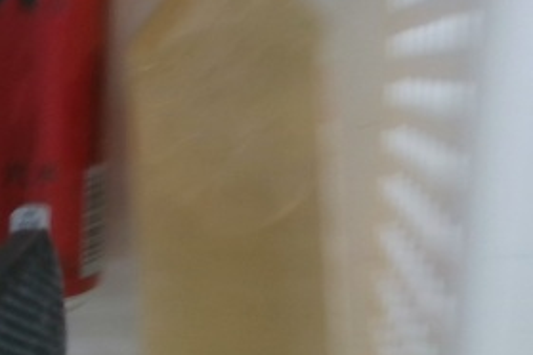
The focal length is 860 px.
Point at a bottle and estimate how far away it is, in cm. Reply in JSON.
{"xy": [224, 52], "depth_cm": 23.6}
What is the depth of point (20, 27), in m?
0.23
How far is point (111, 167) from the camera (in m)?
0.28
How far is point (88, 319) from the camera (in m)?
0.28
